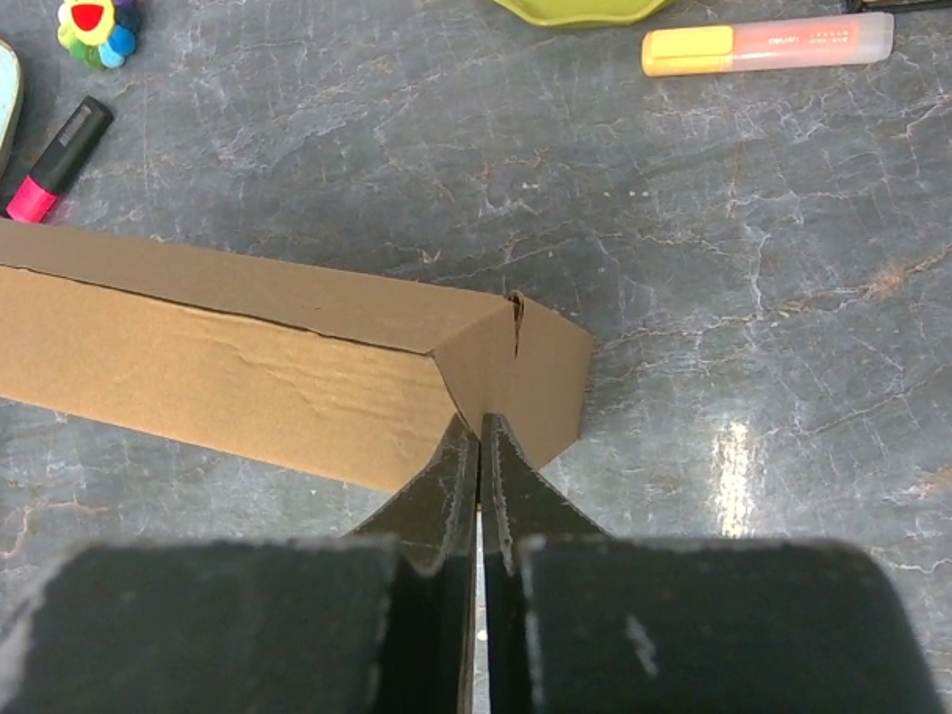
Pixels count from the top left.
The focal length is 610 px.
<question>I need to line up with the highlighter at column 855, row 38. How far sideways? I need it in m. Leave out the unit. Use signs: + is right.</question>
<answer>+0.182</answer>
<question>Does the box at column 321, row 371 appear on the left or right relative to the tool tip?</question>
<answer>left</answer>
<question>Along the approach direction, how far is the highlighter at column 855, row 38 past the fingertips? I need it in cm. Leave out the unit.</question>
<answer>22.1</answer>
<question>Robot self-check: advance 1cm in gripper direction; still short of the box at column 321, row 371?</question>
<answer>yes</answer>
